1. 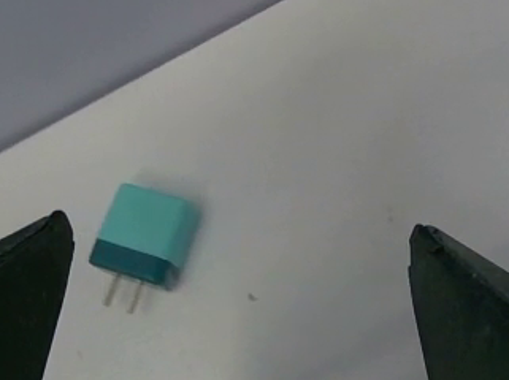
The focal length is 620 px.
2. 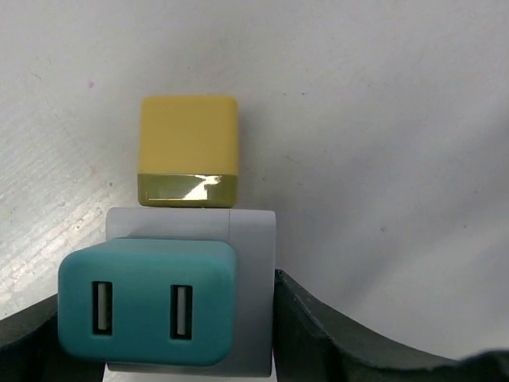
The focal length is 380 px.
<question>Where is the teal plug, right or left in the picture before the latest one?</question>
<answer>Left.</answer>
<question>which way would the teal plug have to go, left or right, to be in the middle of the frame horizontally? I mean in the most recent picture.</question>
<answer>Right.</answer>
